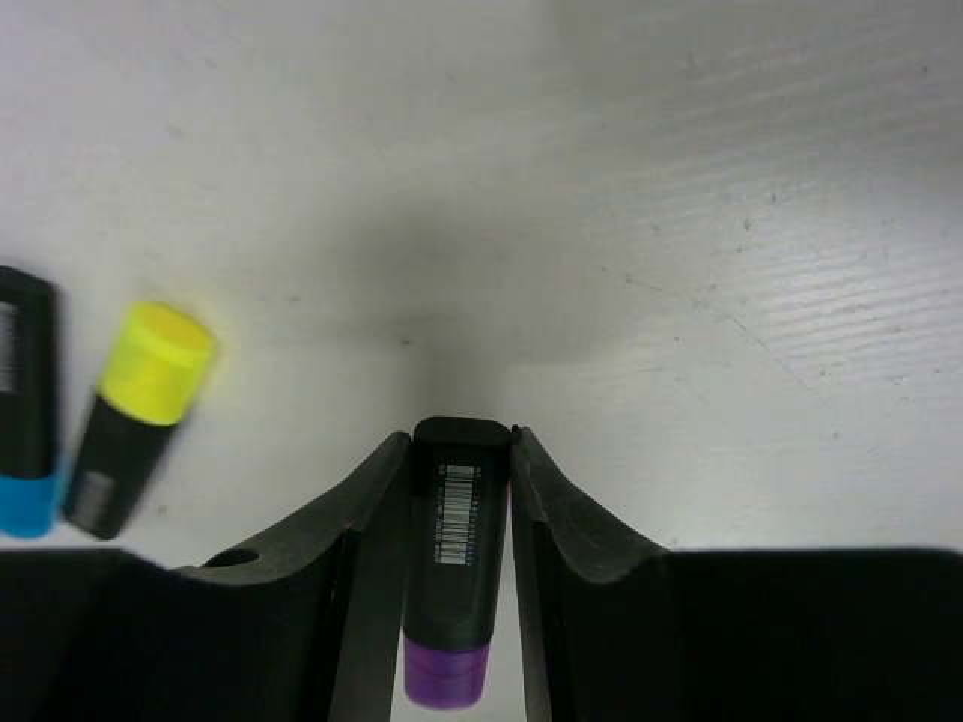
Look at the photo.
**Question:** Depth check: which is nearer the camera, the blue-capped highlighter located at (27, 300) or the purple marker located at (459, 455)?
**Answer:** the purple marker

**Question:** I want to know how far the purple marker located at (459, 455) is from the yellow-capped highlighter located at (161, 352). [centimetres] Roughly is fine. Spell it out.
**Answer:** ten centimetres

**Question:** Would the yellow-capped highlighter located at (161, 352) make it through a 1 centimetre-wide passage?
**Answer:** no

